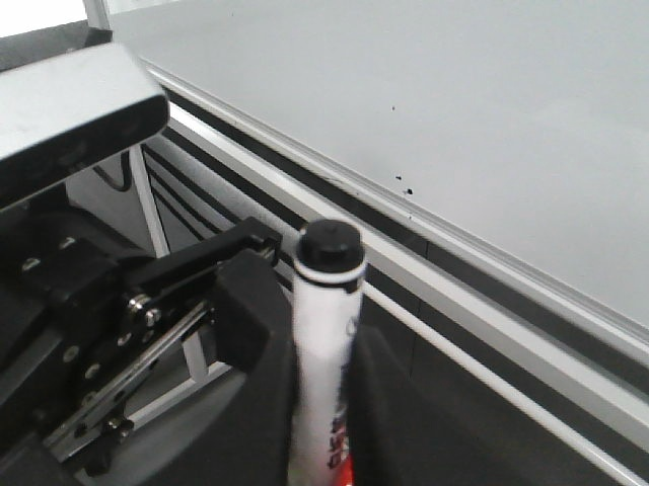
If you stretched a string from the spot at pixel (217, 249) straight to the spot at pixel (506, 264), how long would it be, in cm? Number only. 18.4
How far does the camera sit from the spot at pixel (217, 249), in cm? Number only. 19.0
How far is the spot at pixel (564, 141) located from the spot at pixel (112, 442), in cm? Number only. 23.7
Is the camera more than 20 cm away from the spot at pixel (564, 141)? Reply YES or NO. YES
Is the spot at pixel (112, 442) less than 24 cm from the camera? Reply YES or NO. YES
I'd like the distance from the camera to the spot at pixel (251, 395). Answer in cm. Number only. 8.4
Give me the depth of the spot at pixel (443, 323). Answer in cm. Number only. 38.2
